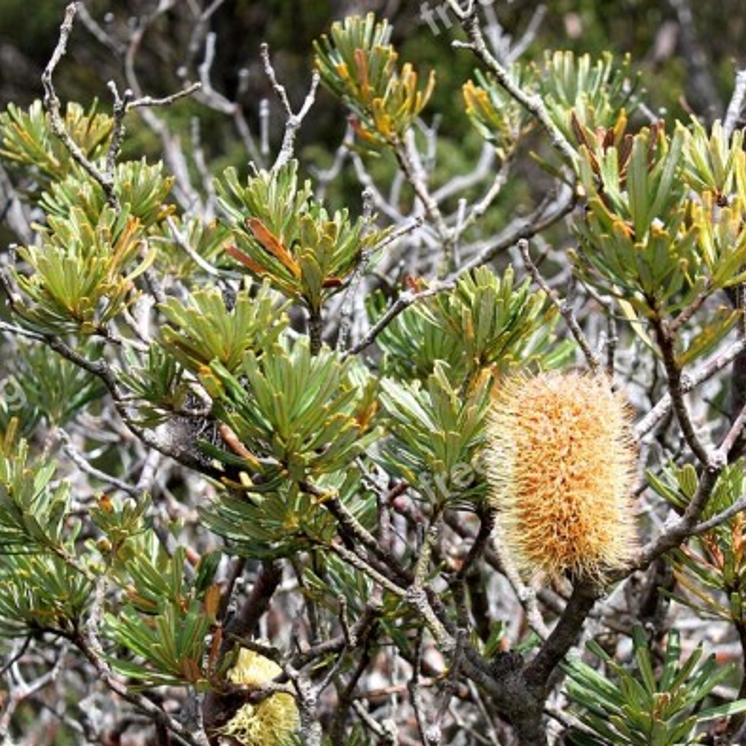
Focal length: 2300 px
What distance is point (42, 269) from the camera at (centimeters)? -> around 102cm
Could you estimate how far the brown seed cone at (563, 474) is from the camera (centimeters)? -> around 101cm
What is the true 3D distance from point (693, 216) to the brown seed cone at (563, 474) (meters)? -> around 0.13m
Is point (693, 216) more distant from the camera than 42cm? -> yep
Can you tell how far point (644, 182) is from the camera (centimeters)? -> around 92cm
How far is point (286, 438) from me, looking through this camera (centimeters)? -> around 96cm
